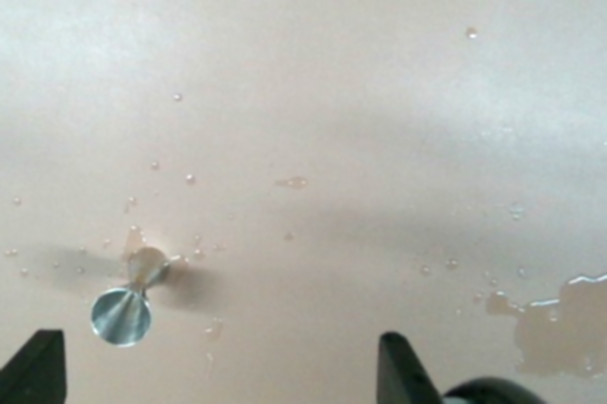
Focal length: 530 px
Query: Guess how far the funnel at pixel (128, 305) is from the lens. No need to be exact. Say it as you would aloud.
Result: Forty-three centimetres.
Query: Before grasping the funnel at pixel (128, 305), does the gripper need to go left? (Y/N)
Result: Y.
